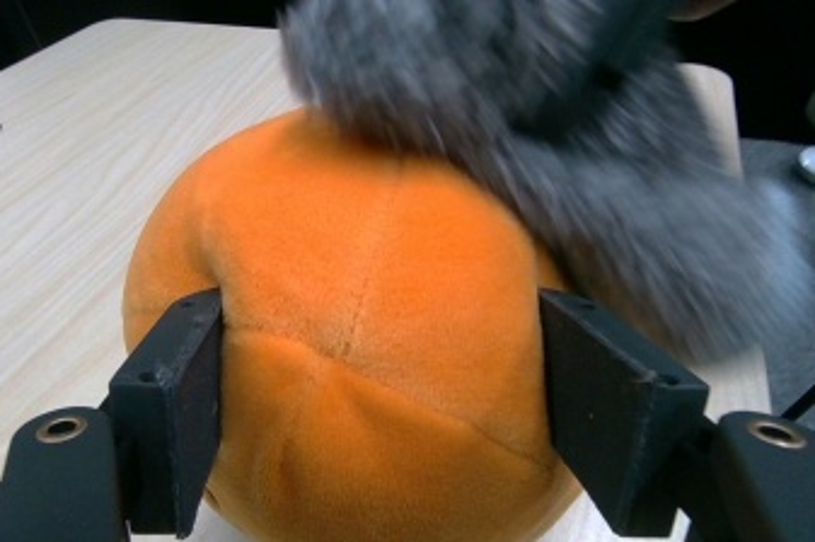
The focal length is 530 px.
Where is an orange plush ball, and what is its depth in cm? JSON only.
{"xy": [392, 477], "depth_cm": 7.9}
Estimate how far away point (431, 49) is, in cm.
9.2
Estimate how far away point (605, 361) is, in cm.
7.3
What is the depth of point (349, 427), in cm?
7.8
